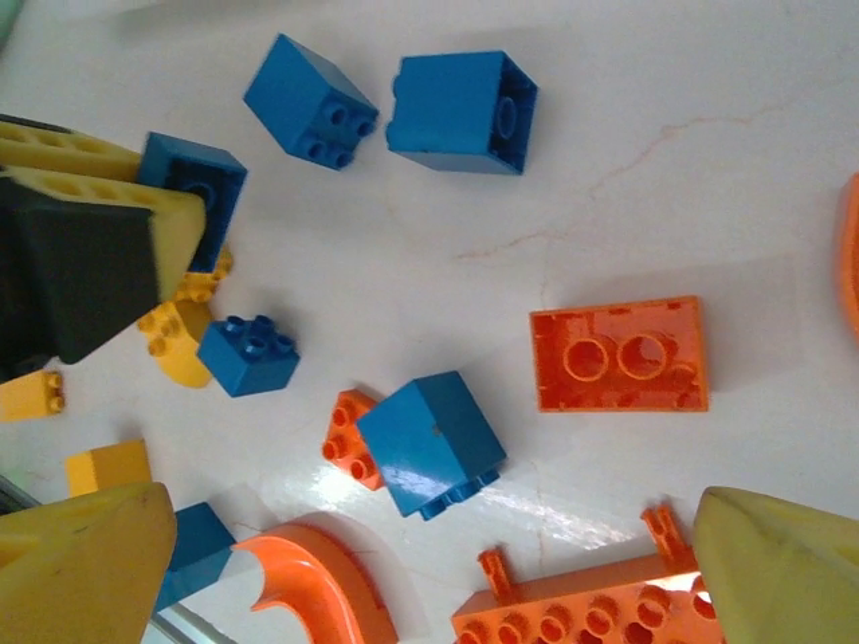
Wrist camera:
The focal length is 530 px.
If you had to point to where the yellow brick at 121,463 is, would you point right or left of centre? left
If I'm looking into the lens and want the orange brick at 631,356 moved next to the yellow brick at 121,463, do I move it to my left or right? right
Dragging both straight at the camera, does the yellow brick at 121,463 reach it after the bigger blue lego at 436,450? yes
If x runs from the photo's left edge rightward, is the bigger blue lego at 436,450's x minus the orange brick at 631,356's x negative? yes
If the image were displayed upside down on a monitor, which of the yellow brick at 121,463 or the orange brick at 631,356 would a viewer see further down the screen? the orange brick
